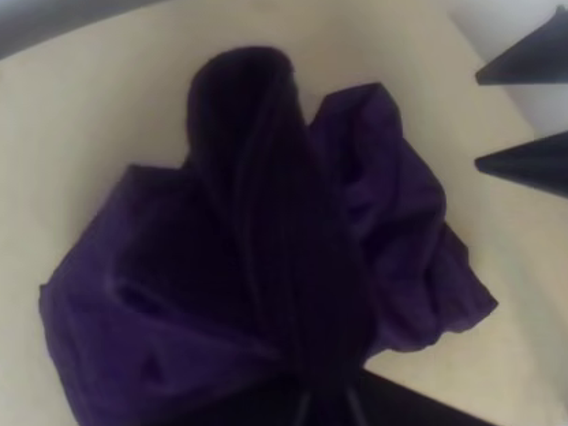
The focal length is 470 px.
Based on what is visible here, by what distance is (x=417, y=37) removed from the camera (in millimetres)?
588

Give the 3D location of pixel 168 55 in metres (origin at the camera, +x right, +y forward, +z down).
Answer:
(-0.108, 0.411, -0.146)

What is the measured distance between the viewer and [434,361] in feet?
1.330

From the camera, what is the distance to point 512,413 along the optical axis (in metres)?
0.422

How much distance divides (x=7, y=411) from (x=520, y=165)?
0.357 m

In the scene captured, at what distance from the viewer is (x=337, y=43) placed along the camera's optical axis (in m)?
0.513

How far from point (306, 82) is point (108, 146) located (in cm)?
21.2

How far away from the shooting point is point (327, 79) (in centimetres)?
48.1

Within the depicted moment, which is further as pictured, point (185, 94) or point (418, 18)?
point (418, 18)

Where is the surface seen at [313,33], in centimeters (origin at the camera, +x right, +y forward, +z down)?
(3.0, 50.2, -20.2)

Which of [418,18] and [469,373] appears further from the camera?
[418,18]

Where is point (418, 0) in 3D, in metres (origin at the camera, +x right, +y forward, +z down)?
(0.193, 0.634, -0.322)

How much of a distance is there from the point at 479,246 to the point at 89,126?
0.409m

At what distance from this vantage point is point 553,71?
27.3cm

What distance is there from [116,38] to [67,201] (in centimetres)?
16.6

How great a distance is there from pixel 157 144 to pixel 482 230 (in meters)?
0.358

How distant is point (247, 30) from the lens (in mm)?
463

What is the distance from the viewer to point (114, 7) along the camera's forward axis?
624 millimetres

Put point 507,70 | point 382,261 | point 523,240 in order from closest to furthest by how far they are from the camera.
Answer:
point 507,70, point 382,261, point 523,240

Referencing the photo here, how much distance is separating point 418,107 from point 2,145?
43.7 cm

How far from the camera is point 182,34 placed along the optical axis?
16.81 inches

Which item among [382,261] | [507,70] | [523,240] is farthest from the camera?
[523,240]

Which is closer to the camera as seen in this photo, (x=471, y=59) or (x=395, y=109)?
(x=395, y=109)
